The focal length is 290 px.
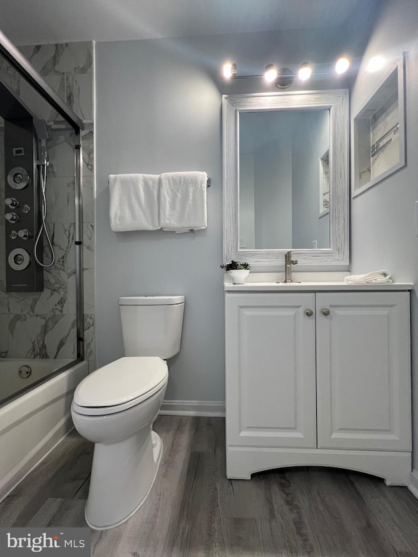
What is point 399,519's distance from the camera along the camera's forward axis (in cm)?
105

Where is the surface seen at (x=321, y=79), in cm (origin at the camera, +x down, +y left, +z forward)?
(-121, -68, 178)

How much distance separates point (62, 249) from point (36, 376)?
76 centimetres

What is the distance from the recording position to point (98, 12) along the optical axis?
1.71 meters

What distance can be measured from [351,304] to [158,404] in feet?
3.00

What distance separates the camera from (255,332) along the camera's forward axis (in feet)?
4.20

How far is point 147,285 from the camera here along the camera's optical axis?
190 cm

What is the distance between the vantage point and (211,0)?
162 cm

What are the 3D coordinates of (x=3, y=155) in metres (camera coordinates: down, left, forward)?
(-0.64, 1.07, 1.54)

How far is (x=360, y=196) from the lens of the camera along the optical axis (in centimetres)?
165

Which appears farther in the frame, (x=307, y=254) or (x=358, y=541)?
(x=307, y=254)

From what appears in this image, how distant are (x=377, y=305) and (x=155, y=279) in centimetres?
125

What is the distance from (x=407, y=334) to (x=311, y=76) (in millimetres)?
1580

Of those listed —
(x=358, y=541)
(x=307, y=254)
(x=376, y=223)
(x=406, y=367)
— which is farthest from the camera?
(x=307, y=254)

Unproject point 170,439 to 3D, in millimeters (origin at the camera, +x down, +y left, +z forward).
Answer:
(876, 211, 1599)

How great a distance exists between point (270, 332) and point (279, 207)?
0.84m

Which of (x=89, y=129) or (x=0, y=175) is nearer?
(x=0, y=175)

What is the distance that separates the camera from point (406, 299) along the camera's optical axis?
1.21 meters

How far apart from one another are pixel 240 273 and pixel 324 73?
1.33 meters

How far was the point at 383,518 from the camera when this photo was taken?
41.7 inches

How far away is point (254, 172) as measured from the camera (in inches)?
71.1

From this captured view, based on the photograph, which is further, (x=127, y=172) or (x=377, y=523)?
(x=127, y=172)

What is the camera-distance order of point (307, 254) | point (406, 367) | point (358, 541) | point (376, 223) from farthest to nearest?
point (307, 254), point (376, 223), point (406, 367), point (358, 541)
